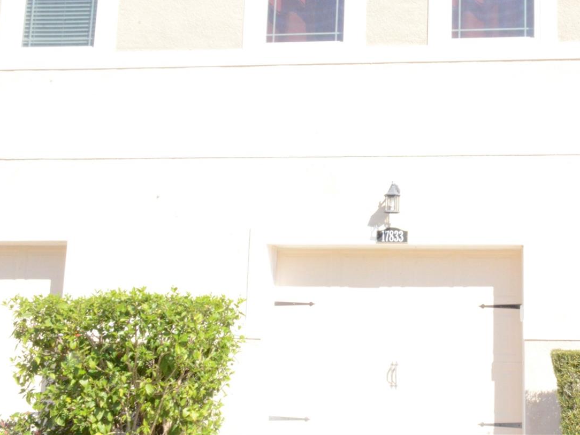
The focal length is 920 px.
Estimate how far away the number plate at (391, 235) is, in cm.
879.5
